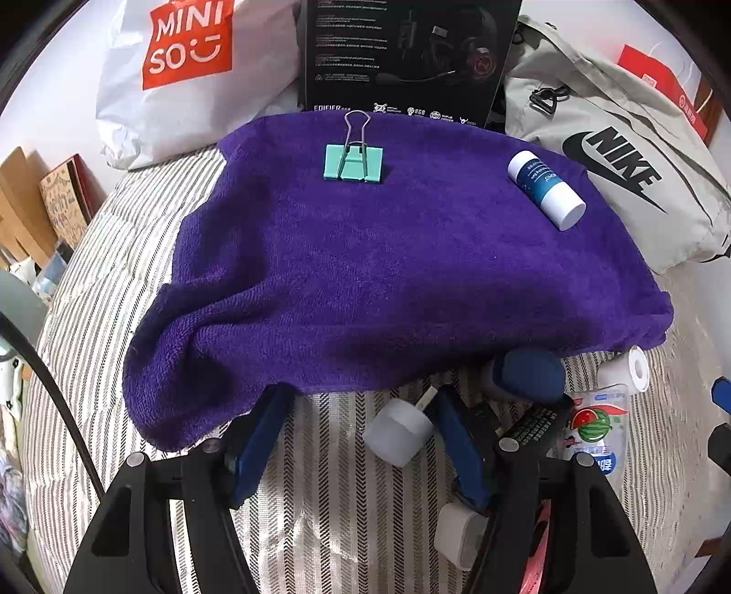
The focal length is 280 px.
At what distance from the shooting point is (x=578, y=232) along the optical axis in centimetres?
19.1

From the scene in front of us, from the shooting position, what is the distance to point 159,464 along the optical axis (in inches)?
2.54

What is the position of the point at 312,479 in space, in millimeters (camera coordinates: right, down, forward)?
(-21, 69, 104)

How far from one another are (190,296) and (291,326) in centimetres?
4.1

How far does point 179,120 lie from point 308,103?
137 mm

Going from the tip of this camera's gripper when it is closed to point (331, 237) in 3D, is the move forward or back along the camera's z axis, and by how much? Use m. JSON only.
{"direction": "forward", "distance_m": 0.028}

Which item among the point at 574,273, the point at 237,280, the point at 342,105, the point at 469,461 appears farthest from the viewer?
the point at 342,105

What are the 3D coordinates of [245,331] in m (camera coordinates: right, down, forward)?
(-0.041, 0.005, 0.093)

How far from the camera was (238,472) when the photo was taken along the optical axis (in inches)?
2.60

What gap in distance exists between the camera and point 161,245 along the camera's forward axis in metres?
0.16

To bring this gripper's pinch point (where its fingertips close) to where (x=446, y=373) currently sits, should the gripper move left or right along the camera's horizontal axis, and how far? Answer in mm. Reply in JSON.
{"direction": "right", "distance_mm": 42}

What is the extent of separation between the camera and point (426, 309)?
0.460 feet

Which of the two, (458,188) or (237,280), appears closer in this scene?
(237,280)

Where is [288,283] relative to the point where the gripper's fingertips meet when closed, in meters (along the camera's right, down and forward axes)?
(-0.036, -0.052, 0.007)

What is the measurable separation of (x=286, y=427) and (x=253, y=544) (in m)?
0.06

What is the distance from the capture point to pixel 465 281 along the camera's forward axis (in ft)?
0.49

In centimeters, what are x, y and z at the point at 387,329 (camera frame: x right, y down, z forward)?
(0.9, 0.4, 9.8)

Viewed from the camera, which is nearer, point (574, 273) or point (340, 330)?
point (340, 330)

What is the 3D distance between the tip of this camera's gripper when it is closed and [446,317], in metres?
0.06

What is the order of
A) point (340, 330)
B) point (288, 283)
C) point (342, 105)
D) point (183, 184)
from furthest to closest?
point (342, 105) → point (183, 184) → point (288, 283) → point (340, 330)

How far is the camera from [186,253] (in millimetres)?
108

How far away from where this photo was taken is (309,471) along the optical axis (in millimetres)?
105

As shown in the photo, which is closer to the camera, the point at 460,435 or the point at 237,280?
the point at 460,435

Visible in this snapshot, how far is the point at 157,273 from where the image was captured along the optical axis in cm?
14.8

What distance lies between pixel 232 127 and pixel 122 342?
8.48 inches

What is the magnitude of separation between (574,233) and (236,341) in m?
0.27

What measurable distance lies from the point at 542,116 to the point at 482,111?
7.2 cm
